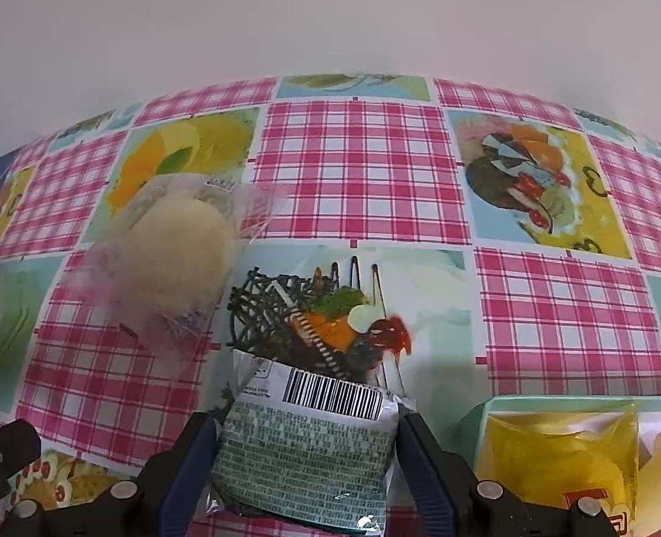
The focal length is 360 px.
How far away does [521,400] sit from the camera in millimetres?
104

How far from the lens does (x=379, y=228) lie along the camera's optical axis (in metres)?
0.187

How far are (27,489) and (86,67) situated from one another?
36.2 cm

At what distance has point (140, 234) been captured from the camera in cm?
14.0

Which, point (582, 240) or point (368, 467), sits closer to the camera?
point (368, 467)

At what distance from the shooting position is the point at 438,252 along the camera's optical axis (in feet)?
0.579

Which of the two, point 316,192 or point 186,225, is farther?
point 316,192

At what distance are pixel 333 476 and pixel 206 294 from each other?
0.304ft

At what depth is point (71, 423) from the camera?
0.134m

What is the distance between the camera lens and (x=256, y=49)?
25.9 centimetres

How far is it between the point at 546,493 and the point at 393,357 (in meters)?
0.084

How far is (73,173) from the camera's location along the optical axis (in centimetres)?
24.9

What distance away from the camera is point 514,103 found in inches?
9.51

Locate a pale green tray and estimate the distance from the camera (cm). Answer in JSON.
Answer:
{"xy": [487, 409], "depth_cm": 10.3}

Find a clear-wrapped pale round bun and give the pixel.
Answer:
(178, 259)

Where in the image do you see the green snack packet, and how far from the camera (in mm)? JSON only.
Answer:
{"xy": [305, 453], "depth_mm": 93}

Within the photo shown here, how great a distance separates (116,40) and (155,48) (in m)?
0.043

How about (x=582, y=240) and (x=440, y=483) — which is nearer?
(x=440, y=483)

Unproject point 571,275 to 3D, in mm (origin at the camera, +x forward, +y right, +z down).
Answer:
(166, 131, -1)

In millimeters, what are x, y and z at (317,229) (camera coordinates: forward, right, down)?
(189, -7, -20)

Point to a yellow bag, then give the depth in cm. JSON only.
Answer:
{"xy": [560, 456], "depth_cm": 8.8}
